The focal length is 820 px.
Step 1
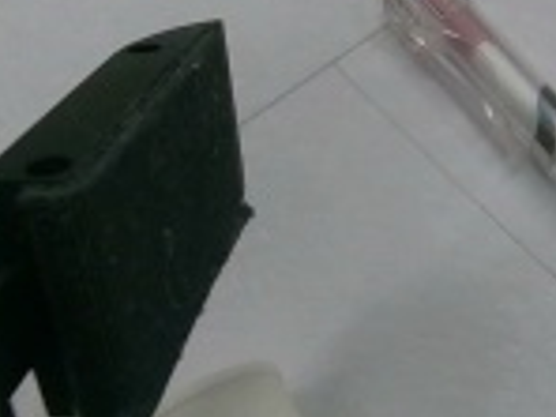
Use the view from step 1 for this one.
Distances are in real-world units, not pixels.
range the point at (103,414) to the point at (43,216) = 22 mm
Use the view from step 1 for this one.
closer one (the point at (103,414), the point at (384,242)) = the point at (103,414)
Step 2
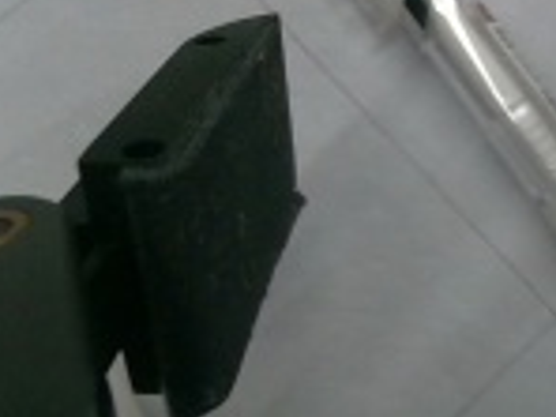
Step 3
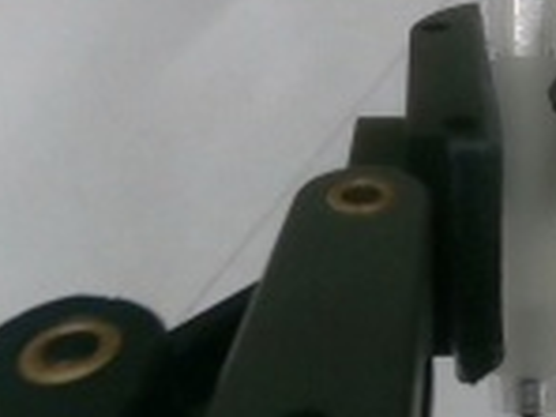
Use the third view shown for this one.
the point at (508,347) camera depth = 103 mm
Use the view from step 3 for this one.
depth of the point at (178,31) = 228 mm
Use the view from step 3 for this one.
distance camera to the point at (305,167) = 204 mm
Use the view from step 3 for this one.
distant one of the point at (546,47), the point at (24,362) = the point at (546,47)
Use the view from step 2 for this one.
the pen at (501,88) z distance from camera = 117 mm
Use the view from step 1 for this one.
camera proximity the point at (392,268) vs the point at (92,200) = the point at (92,200)
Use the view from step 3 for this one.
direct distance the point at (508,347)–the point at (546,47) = 39 mm
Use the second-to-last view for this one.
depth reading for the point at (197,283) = 86 mm
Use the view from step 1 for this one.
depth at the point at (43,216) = 77 mm
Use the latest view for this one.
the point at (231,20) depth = 226 mm
